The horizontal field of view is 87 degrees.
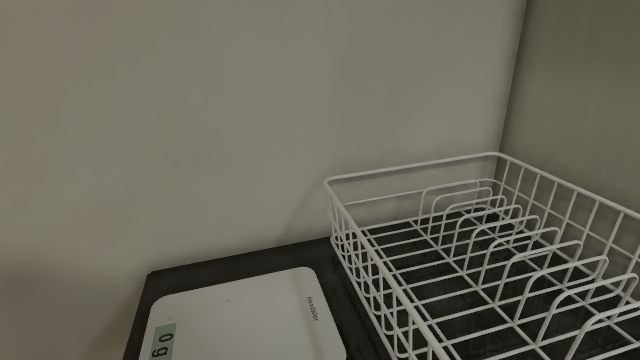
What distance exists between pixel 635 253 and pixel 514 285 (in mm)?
137

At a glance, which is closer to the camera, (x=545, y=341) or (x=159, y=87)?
(x=545, y=341)

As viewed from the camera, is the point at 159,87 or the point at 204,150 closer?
the point at 159,87

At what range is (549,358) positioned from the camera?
1.133ft

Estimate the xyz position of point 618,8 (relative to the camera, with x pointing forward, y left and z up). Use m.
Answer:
(0.401, -0.354, 0.203)

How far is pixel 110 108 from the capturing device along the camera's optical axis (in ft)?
1.400

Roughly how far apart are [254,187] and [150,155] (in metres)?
0.150

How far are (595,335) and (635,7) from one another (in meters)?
0.378

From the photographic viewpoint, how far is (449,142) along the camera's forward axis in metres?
0.584

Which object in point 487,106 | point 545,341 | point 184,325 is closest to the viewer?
point 545,341

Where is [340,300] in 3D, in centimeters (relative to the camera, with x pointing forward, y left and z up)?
(45.7, -2.8, -16.3)

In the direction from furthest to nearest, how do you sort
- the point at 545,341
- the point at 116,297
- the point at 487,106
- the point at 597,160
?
the point at 487,106, the point at 116,297, the point at 597,160, the point at 545,341

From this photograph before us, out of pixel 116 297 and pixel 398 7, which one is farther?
pixel 116 297

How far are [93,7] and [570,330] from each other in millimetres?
664

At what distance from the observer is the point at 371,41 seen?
480mm

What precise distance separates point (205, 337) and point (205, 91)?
305 mm

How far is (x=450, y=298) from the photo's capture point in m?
0.451

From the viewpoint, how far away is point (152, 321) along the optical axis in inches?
16.39

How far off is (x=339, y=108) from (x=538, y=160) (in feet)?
1.084

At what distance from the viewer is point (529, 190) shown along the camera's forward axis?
567 millimetres

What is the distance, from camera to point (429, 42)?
503mm

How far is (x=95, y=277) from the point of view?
1.676 feet

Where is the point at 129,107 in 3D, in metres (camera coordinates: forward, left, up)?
(0.432, 0.243, 0.092)
